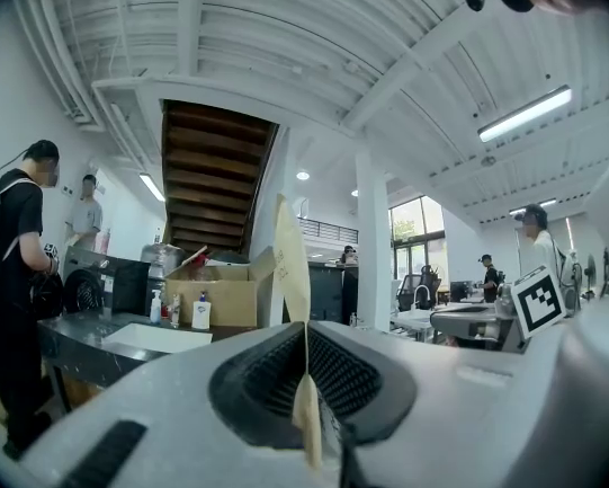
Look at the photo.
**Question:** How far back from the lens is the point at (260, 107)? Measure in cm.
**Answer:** Somewhere near 129.0 cm.

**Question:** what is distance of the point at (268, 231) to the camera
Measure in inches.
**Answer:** It's roughly 66.6 in from the lens.

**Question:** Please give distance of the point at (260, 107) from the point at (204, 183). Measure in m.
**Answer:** It comes to 1.197 m.

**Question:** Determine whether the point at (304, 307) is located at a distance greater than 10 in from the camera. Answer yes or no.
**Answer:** no

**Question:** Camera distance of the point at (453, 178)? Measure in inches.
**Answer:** Roughly 83.1 in from the viewpoint.

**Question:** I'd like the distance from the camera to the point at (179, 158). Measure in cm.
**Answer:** Its depth is about 161.8 cm.

